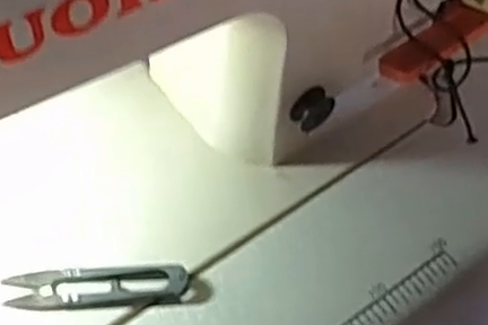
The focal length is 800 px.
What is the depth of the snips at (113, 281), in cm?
43.1
